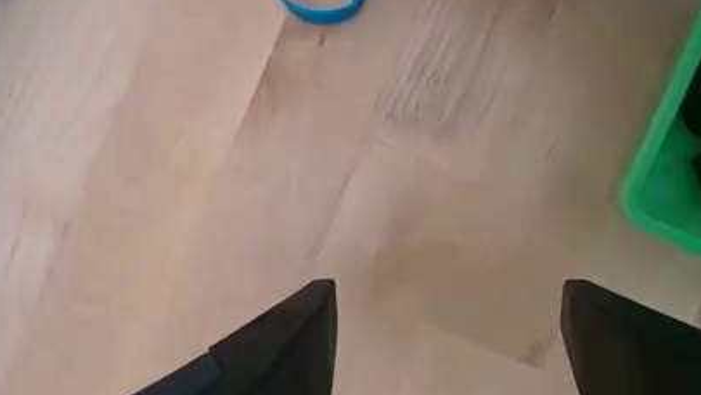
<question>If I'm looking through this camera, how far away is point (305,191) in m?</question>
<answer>Point (305,191) is at a depth of 0.215 metres.</answer>
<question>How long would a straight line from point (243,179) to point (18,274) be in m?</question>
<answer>distance from point (243,179) to point (18,274) is roughly 0.095 metres</answer>
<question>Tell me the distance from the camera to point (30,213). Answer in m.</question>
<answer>Seen from the camera, point (30,213) lies at a depth of 0.226 metres.</answer>
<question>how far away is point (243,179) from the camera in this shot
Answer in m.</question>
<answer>The image puts point (243,179) at a depth of 0.218 metres.</answer>
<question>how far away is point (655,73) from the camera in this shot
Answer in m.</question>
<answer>Judging by eye, point (655,73) is 0.202 metres from the camera.</answer>
